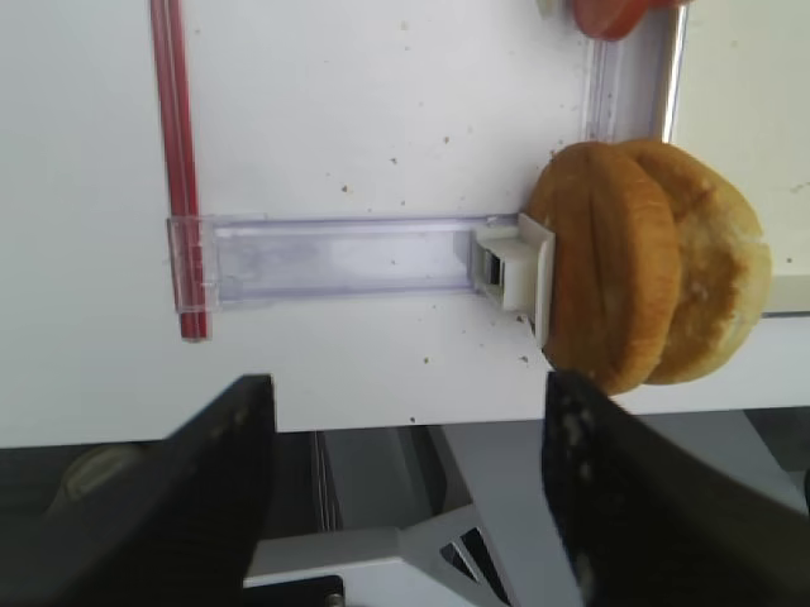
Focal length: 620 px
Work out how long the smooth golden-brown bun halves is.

8.2 cm

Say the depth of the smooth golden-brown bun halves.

17.9 cm

